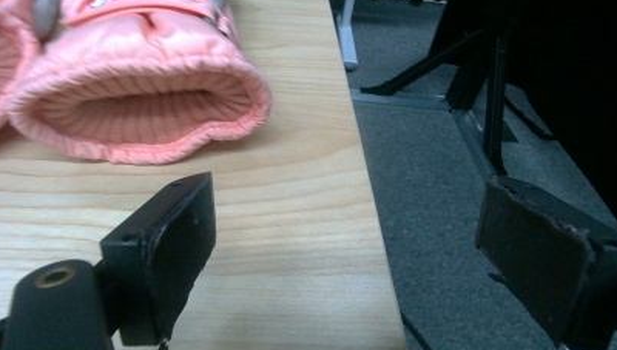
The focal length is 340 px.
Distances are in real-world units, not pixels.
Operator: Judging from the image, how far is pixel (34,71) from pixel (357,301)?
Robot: 14.6 centimetres.
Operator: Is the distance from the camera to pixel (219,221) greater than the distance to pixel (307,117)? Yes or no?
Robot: No.
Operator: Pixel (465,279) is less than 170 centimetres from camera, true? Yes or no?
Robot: Yes.
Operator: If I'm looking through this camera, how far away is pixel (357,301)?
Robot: 12.6 centimetres.
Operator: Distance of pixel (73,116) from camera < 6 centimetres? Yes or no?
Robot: No.
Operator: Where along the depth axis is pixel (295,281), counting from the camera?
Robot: 12.8 centimetres.
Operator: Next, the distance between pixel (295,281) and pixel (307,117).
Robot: 10.0 centimetres.
